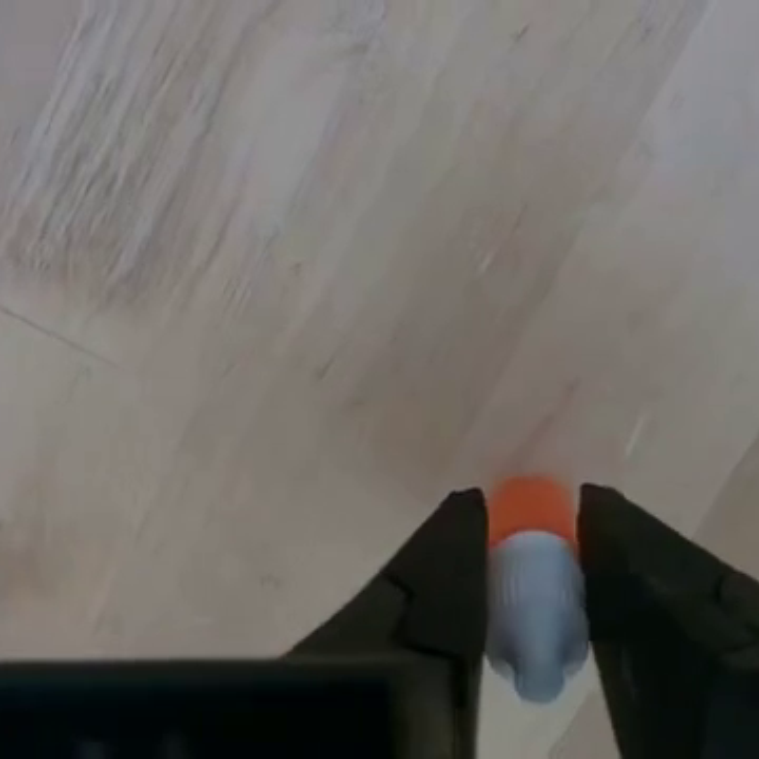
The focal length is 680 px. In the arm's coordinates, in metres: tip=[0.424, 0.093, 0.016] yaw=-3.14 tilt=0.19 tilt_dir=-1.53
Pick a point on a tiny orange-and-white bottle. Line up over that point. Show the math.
Tiny orange-and-white bottle: pixel (534, 580)
Where the gripper would land: (524, 505)
Error right in the picture ~ 0.000 m
Error up in the picture ~ -0.004 m
Picture right, in the arm's axes = (cos(yaw), sin(yaw)) = (cos(-3.14), sin(-3.14)) = (-1.000, -0.002)
Picture up, in the arm's axes = (-sin(yaw), cos(yaw)) = (0.002, -1.000)
Move = error right * picture right + error up * picture up = 0.000 * (-1.000, -0.002) + (-0.004) * (0.002, -1.000) = (0.000, 0.004) m
New position = tip + move = (0.424, 0.093) + (0.000, 0.004) = (0.424, 0.097) m
Distance to move = sqrt(0.000**2 + 0.004**2) = 0.004 m
Already lined up (within 0.02 m)? 0.004 < 0.02, so yes
